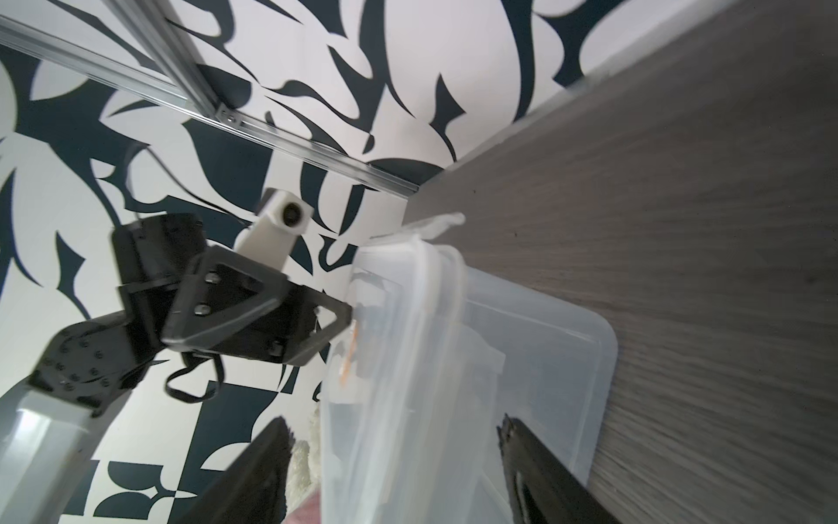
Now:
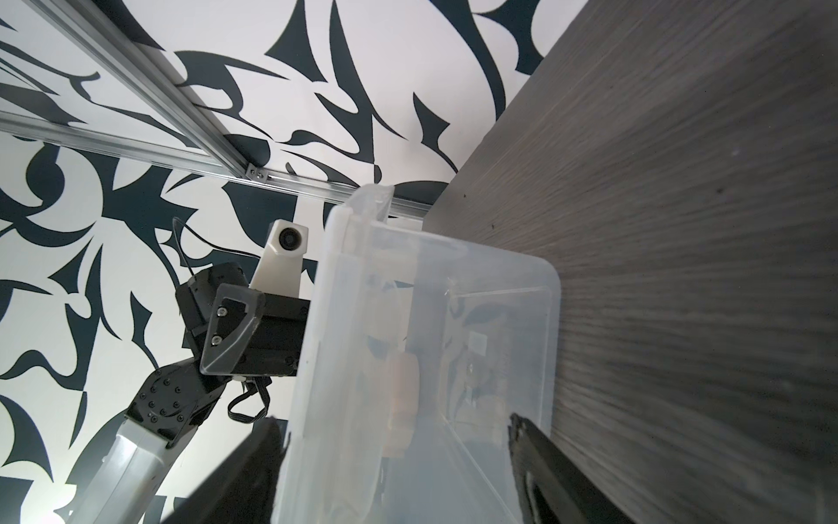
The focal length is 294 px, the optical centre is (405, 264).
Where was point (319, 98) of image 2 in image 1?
[331, 52]
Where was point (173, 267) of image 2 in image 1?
[114, 208]
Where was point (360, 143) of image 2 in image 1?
[362, 110]
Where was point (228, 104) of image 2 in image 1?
[214, 31]
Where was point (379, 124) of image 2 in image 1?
[390, 95]
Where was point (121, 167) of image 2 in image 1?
[43, 72]
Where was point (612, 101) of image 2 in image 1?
[688, 158]
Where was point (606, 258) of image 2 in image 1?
[669, 304]
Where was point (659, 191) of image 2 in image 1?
[740, 261]
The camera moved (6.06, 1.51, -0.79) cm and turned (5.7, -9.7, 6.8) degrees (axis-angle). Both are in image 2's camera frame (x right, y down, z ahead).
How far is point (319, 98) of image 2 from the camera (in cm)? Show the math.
Match in image 1: (331, 52)
Lens distortion: small, but non-square pixels can throw off triangulation
Depth by eye ≈ 37.5 cm
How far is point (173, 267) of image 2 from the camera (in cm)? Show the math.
Match in image 1: (114, 208)
Lens distortion: small
With the camera's turn undone = (114, 208) rotated by (-5.7, 9.7, -6.8) degrees = (199, 270)
Shift in x = 199 − 173 = 26 px
Pixels from centre = 199 − 405 = -206 px
Depth = (focal length × move right − pixels from centre × move ahead) ÷ shift = (294 × 6.06 − (-206) × (-0.79)) ÷ 26 = (1781.64 − 162.74) ÷ 26 = 1618.9 ÷ 26 = 62.3 cm
